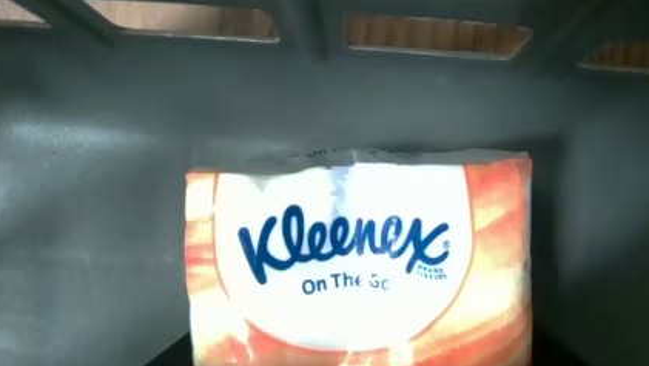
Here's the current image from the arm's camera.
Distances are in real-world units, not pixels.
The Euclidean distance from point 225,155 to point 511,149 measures 2.2 inches.
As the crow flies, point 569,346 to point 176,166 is 3.3 inches.
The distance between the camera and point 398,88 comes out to 3.6 inches.
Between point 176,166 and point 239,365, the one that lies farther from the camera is point 176,166.
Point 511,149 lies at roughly 3.6 inches from the camera.
